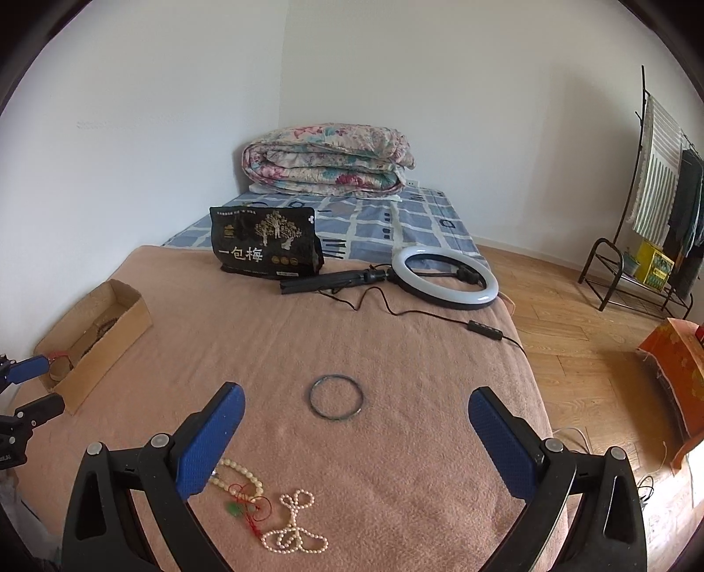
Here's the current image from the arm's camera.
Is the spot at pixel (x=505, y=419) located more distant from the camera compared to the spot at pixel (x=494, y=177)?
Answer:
no
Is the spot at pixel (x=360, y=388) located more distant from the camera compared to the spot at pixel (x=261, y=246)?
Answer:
no
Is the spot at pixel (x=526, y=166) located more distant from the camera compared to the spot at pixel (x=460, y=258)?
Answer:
yes
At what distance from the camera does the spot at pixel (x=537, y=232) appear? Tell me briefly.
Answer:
The depth is 145.9cm.
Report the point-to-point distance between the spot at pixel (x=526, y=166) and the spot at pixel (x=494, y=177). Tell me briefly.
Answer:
Straight line: 24.1cm.
